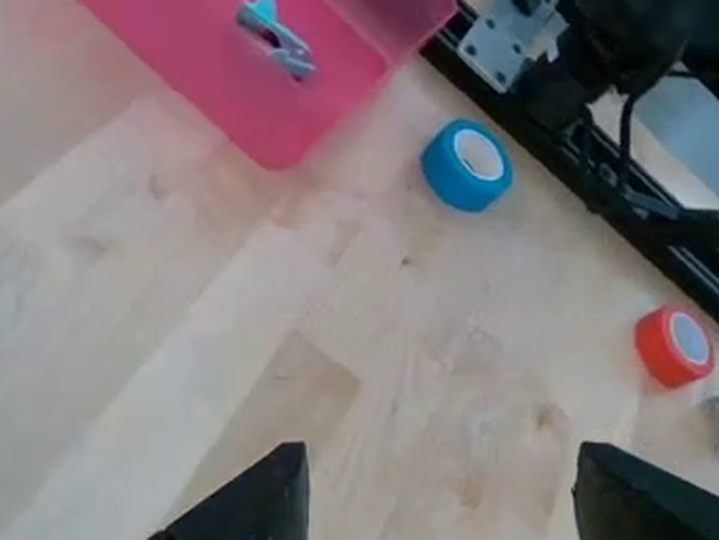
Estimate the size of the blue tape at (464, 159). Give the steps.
Physical size ≈ 5.9 cm
Edges: (436, 136), (497, 197)
Size in pixels = √((497 − 436)² + (197 − 136)²) = 86 px
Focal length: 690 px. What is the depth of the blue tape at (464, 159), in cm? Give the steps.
Distance from the camera = focal length × physical size ÷ size in pixels = 690 × 5.9 ÷ 86 = 47.3 cm
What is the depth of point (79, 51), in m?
0.365
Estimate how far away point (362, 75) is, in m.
0.477
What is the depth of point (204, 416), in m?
0.316
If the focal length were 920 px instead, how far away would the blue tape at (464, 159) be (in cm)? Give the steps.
Distance from the camera = focal length × physical size ÷ size in pixels = 920 × 5.9 ÷ 86 = 63.1 cm
